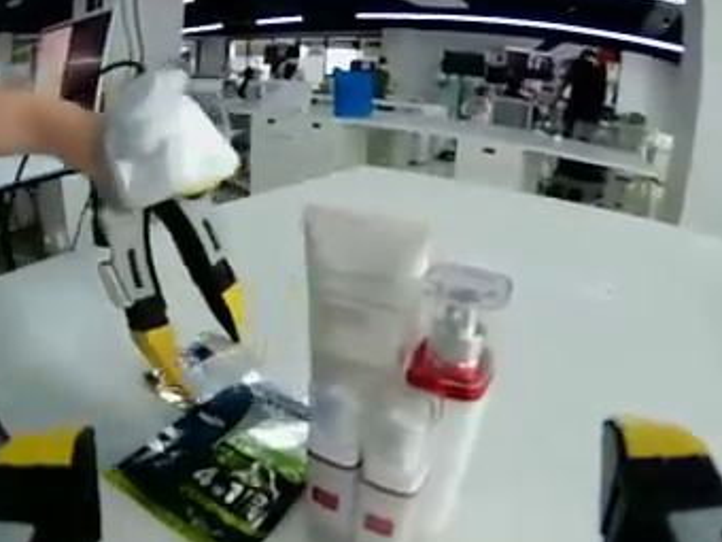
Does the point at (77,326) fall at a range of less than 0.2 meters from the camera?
no
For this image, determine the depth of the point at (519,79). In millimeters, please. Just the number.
4408
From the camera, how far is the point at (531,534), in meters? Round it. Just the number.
0.23
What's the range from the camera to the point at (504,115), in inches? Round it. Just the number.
135
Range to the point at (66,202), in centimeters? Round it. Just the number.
171
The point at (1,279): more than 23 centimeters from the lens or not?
yes
